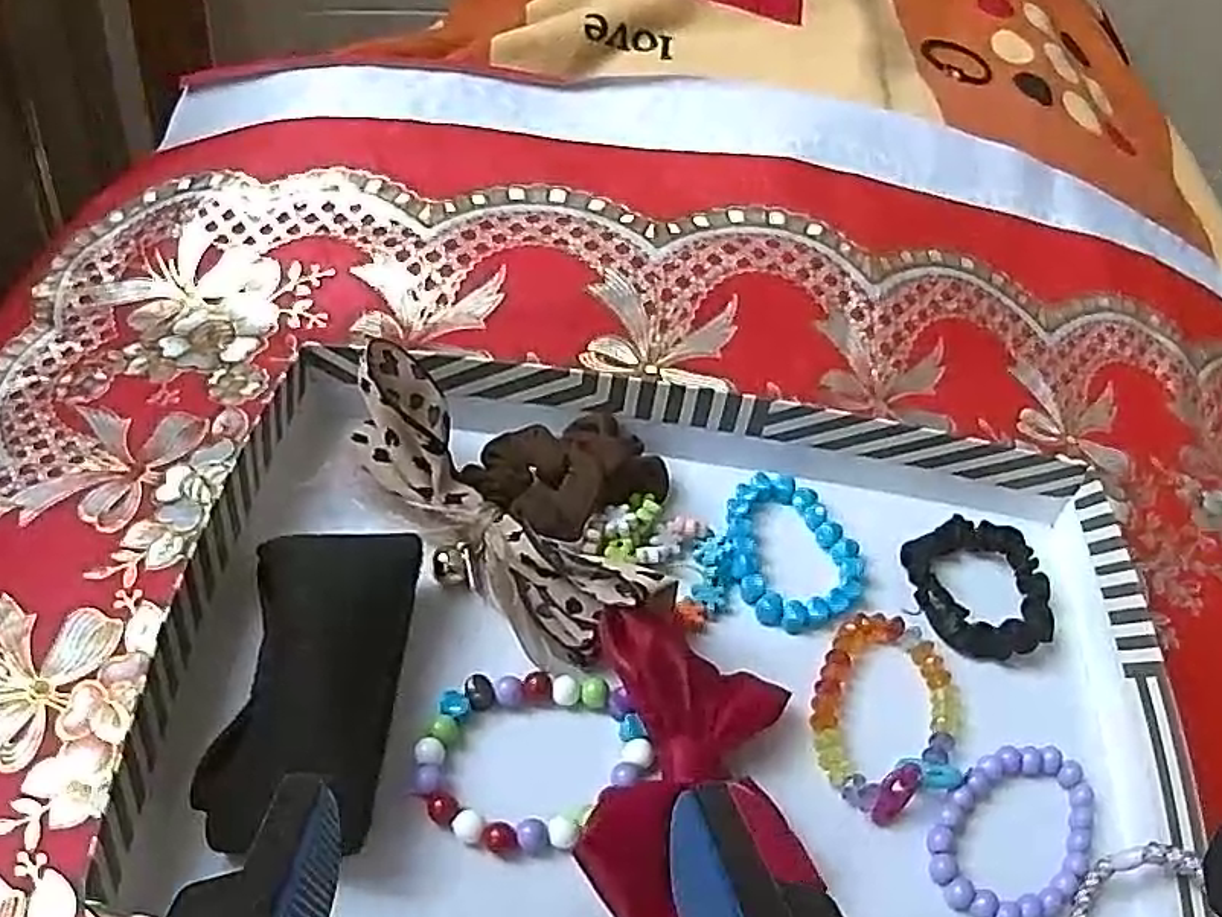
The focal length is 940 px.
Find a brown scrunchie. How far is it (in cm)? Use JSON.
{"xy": [550, 479], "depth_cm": 32.7}
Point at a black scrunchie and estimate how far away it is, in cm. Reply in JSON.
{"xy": [989, 643], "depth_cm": 30.9}
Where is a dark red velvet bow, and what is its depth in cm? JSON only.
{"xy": [703, 713], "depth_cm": 27.5}
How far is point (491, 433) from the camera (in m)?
0.37
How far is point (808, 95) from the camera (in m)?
0.44
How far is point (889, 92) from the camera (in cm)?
44.7
